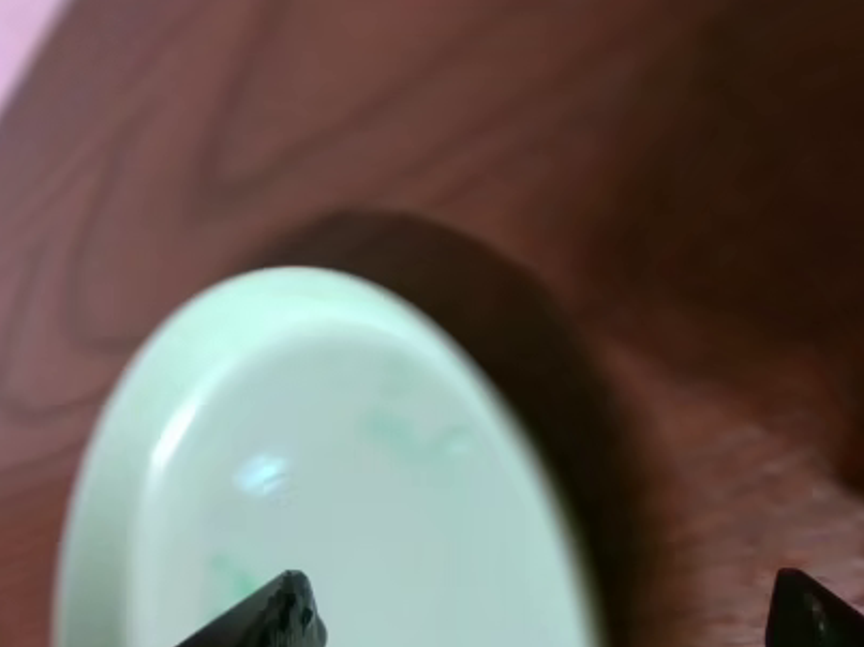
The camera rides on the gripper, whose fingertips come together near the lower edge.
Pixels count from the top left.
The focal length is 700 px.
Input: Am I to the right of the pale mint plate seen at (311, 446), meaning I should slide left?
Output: yes
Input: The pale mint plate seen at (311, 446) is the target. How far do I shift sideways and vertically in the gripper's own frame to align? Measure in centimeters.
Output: It's 5.8 centimeters left and 2.2 centimeters down in the gripper's frame.
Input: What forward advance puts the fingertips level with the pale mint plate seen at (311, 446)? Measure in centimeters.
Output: 8.6 centimeters along the approach axis.
